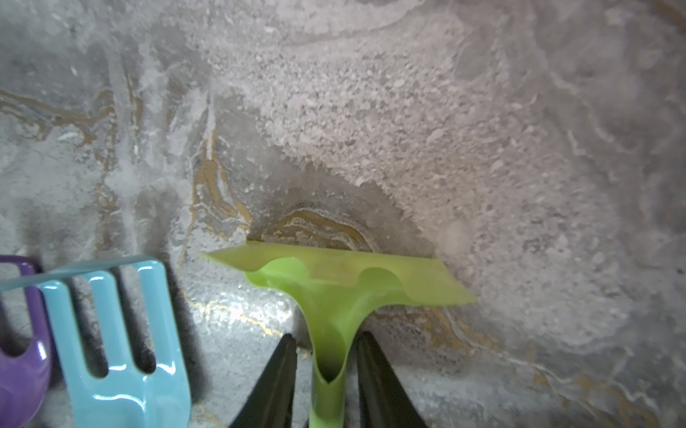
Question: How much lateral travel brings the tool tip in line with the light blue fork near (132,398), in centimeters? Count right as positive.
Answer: -9.6

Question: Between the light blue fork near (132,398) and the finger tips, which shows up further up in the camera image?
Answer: the finger tips

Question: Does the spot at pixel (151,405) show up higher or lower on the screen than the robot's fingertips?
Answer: lower

